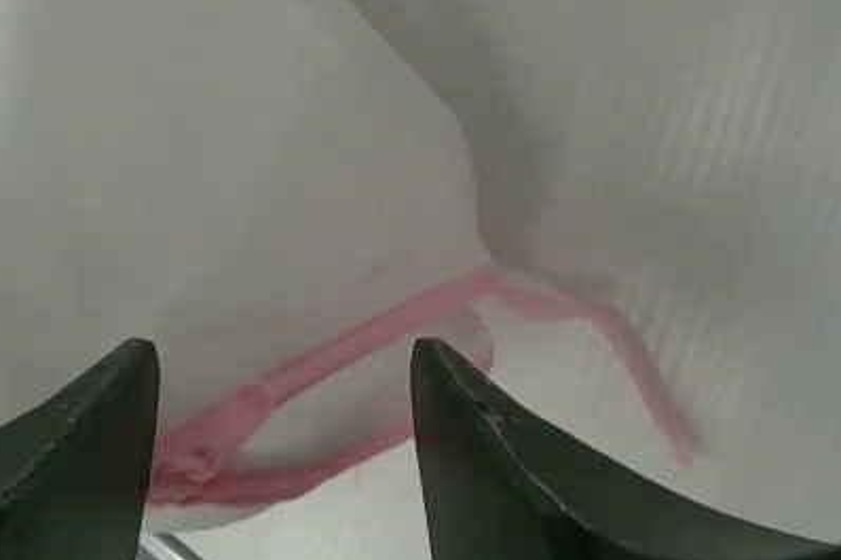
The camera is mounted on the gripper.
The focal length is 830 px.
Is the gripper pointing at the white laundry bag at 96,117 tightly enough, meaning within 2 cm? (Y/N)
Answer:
N
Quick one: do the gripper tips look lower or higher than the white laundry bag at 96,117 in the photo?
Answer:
lower
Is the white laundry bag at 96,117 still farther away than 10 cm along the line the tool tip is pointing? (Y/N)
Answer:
N
